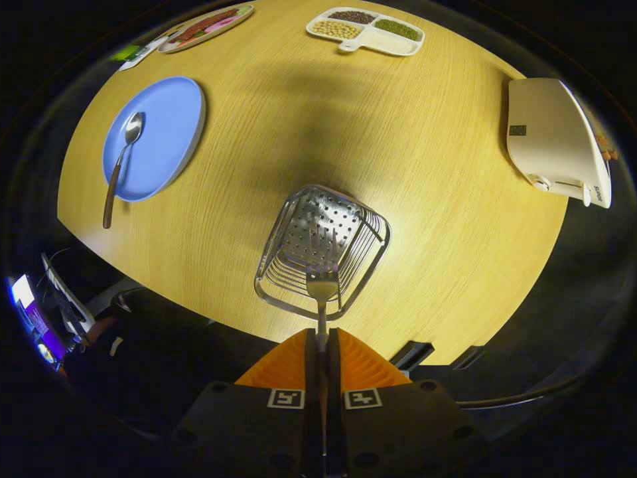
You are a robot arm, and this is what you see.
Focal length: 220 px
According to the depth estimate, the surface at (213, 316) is 29 cm from the camera.
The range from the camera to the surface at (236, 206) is 24 cm.
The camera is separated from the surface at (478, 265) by 24 cm.
